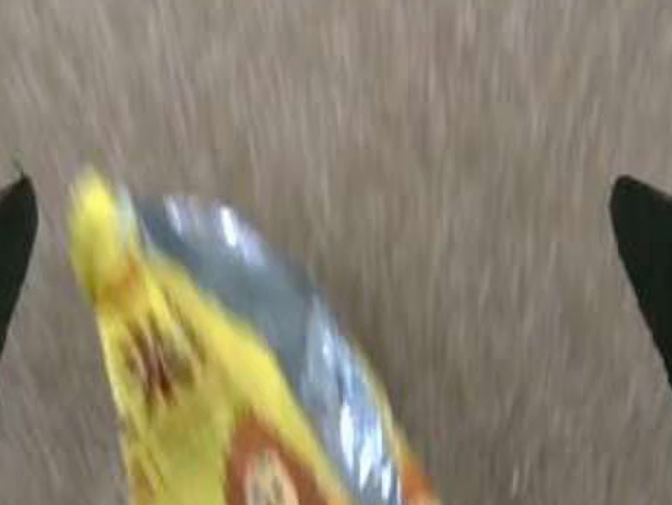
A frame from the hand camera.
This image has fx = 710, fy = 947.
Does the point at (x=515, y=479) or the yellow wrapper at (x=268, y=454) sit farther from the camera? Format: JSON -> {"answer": "point at (x=515, y=479)"}
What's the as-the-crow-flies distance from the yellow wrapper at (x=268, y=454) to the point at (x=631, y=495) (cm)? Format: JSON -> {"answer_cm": 10}
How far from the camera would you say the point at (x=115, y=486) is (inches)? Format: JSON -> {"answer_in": 8}
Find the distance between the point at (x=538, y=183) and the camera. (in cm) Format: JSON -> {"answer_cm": 23}
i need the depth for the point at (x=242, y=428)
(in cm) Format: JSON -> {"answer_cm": 18}
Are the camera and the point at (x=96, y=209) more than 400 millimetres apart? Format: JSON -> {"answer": false}
